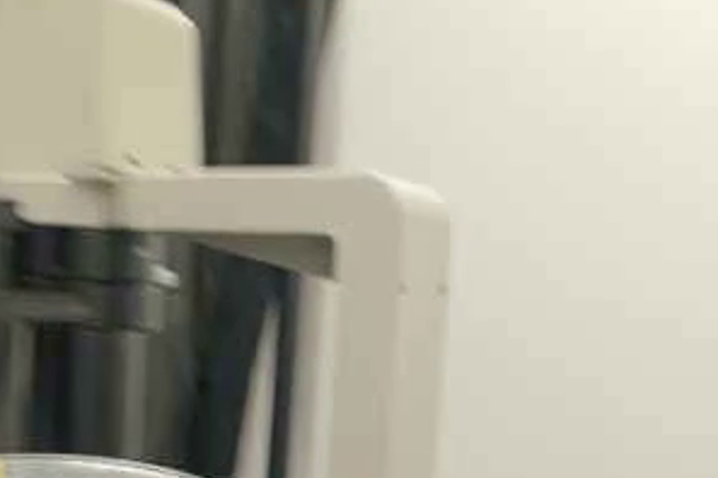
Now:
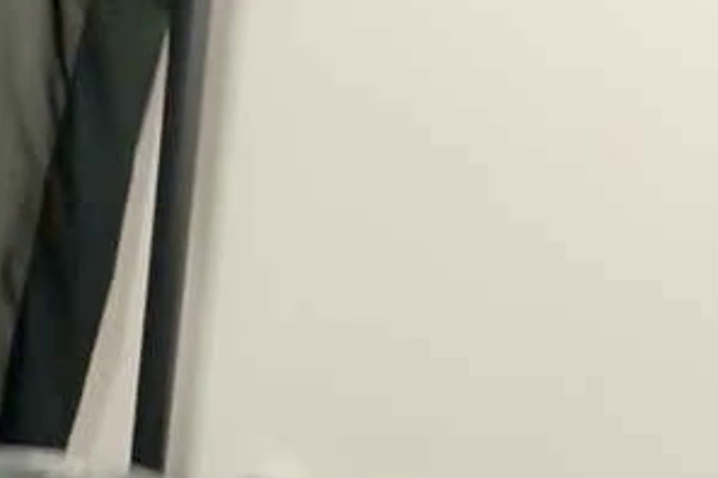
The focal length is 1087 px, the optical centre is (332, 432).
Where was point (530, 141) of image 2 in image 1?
[537, 433]
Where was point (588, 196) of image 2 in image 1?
[582, 473]
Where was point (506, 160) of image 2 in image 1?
[521, 447]
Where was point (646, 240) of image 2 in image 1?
out of view
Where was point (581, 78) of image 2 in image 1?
[569, 389]
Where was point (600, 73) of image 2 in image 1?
[583, 385]
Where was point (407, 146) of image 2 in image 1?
[449, 438]
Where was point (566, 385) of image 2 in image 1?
out of view
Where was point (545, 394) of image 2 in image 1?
out of view
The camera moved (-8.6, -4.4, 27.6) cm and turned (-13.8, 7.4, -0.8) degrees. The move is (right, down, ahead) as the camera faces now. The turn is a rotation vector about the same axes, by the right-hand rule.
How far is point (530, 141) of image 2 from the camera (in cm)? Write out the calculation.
Same point in image 1: (537, 433)
Lens distortion: small
Without the rotation = (537, 433) rotated by (13.8, -7.4, 0.8) degrees = (399, 170)
Shift in x = 399 − 530 = -131 px
Pixels from centre = 399 − 332 = 67 px
Depth = (focal length × move right − pixels from centre × move ahead) / shift = (1087 × (-8.6) − 67 × 27.6) / (-131) = (-9348.2 − 1849.2) / (-131) = -11197.4 / (-131) = 85.5 cm
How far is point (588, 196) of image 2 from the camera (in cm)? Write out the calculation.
Same point in image 1: (582, 473)
Lens distortion: small
Without the rotation = (582, 473) rotated by (13.8, -7.4, 0.8) degrees = (442, 212)
Shift in x = 442 − 588 = -146 px
Pixels from centre = 442 − 332 = 110 px
Depth = (focal length × move right − pixels from centre × move ahead) / shift = (1087 × (-8.6) − 110 × 27.6) / (-146) = (-9348.2 − 3036) / (-146) = -12384.2 / (-146) = 84.8 cm
